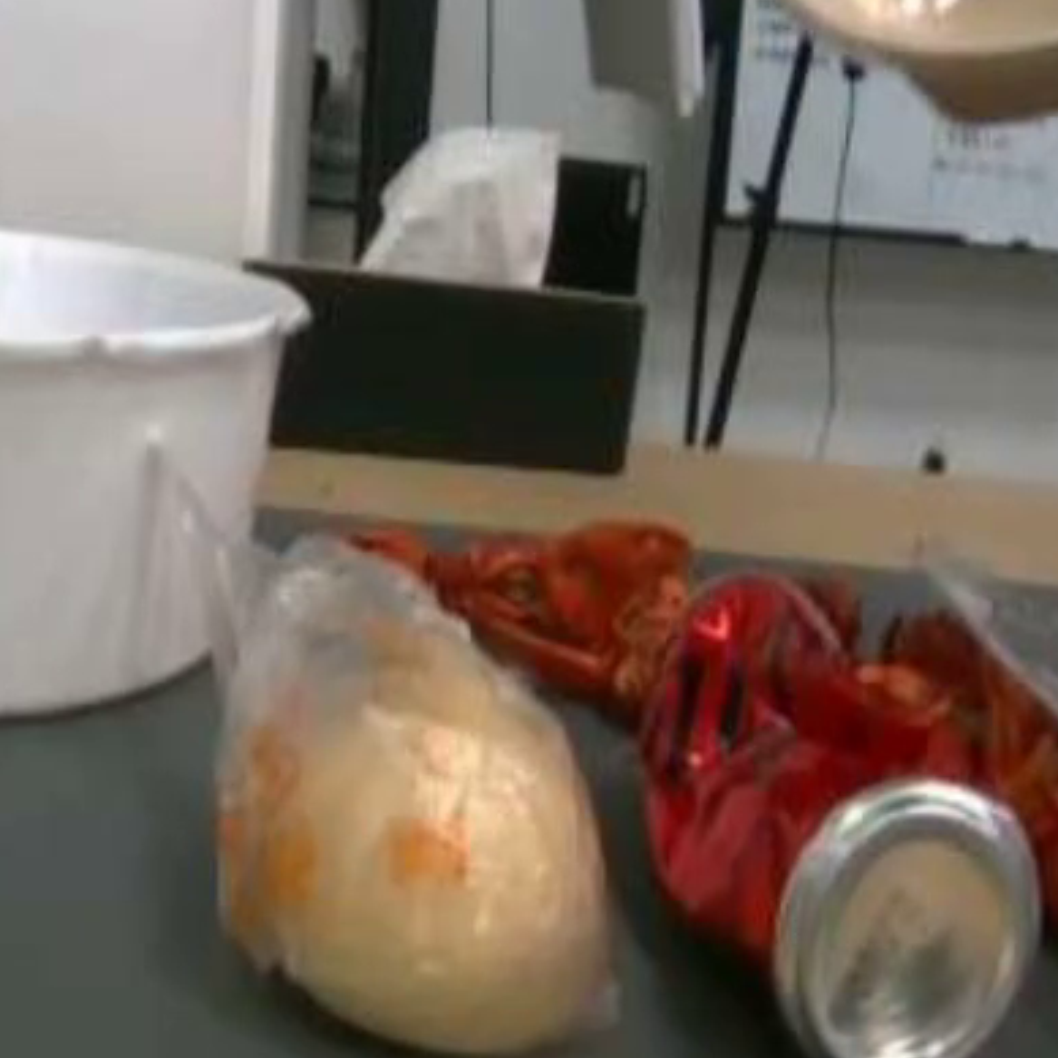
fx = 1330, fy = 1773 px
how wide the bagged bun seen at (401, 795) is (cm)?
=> 7.4 centimeters
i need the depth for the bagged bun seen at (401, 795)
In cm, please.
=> 25.7 centimeters
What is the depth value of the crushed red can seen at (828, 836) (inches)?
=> 10.0 inches
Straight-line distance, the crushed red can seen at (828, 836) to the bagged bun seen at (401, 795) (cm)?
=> 8.2 centimeters
